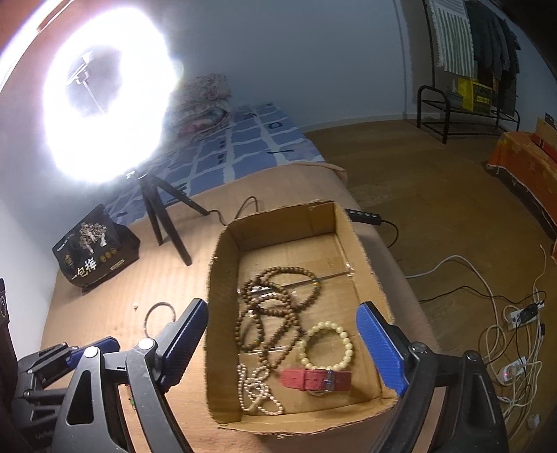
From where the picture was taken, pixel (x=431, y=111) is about 53 in away.
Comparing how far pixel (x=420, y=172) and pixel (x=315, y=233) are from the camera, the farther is pixel (x=420, y=172).
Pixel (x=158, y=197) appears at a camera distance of 13 in.
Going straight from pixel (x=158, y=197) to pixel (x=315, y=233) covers 11 in.
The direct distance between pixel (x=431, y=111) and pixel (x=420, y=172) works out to 46 in.
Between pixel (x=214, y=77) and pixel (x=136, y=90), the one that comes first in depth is pixel (x=136, y=90).
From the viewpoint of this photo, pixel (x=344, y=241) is 11 in away.
